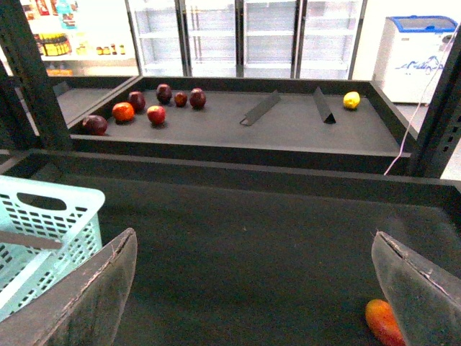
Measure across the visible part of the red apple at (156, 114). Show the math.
Real size ≈ 8.1 cm
Edges: (156, 105), (156, 125)
Size in the image = 125 - 105 = 20 px
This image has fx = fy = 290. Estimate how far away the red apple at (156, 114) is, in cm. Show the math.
Distance from the camera = focal length · real size / size in the image = 290 · 8.1 / 20 = 117.5 cm
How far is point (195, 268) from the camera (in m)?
0.595
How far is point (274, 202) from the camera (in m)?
0.767
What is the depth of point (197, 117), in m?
1.244
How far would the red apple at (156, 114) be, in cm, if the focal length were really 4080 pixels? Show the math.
Distance from the camera = focal length · real size / size in the image = 4080 · 8.1 / 20 = 1652.4 cm
